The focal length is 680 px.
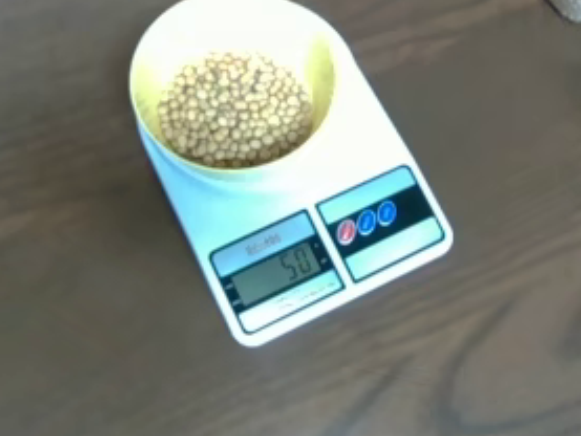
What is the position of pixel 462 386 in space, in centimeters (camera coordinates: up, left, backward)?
(-10.2, -10.4, -41.3)

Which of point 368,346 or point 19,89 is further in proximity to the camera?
point 19,89

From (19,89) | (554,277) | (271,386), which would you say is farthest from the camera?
(19,89)

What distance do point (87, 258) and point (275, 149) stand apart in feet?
0.46

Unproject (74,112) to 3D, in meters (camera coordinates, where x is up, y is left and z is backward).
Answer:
(0.072, 0.147, -0.467)

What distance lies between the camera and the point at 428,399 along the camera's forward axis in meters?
0.41

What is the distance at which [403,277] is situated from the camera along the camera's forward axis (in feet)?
1.43

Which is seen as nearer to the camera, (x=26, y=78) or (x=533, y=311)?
(x=533, y=311)

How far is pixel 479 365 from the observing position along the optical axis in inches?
16.44

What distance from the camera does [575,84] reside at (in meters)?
0.49

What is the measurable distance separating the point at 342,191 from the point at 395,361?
0.11 meters

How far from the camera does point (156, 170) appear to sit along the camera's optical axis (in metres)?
0.45

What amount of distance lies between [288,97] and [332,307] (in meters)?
0.13

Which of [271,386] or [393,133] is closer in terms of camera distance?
[271,386]

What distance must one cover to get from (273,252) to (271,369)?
0.232ft

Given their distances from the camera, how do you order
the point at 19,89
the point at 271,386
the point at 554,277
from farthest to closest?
the point at 19,89
the point at 554,277
the point at 271,386

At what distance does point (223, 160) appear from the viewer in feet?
1.33

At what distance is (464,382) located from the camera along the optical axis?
0.41 meters

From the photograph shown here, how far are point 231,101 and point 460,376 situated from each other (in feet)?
0.72

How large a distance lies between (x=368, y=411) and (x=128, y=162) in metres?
0.22

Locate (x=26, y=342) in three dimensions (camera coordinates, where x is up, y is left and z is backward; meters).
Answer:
(-0.075, 0.159, -0.413)

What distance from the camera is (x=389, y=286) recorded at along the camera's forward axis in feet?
1.42

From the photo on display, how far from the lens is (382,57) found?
19.30 inches
